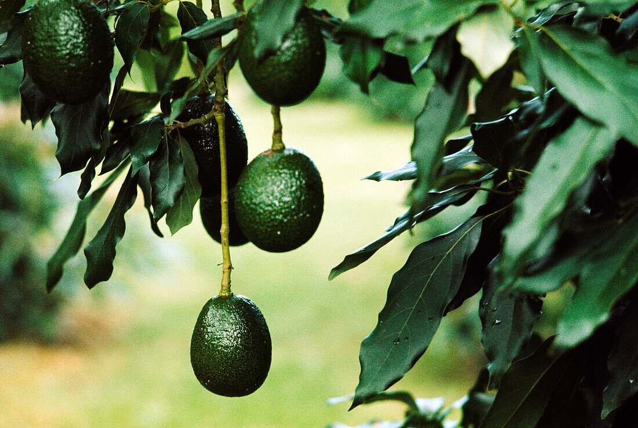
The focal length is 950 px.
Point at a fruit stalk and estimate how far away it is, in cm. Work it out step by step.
Position in the image: (276, 130)
Endpoints: (274, 104), (278, 151)
Apparent span = sqrt((278 - 274)**2 + (151 - 104)**2) = 47 px
Actual span ~ 3.9 cm
Distance = focal length * actual span / apparent span = 950 * 3.9 / 47 = 78.8 cm
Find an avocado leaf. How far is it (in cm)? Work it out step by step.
Position in the image: (109, 235)
Endpoints: (89, 288), (131, 166)
Apparent span = sqrt((131 - 89)**2 + (288 - 166)**2) = 129 px
Actual span ~ 12.5 cm
Distance = focal length * actual span / apparent span = 950 * 12.5 / 129 = 92.1 cm
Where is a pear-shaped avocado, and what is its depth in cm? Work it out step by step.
Position in the image: (279, 199)
Endpoints: (272, 250), (287, 147)
Apparent span = sqrt((287 - 272)**2 + (250 - 147)**2) = 104 px
Actual span ~ 8.8 cm
Distance = focal length * actual span / apparent span = 950 * 8.8 / 104 = 80.4 cm
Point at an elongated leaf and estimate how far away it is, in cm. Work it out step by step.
Position in the image: (413, 307)
Endpoints: (354, 407), (474, 217)
Apparent span = sqrt((474 - 354)**2 + (407 - 217)**2) = 225 px
Actual span ~ 20.1 cm
Distance = focal length * actual span / apparent span = 950 * 20.1 / 225 = 84.9 cm
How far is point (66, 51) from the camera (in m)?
0.784
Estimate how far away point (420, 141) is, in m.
0.668
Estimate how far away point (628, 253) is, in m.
0.636
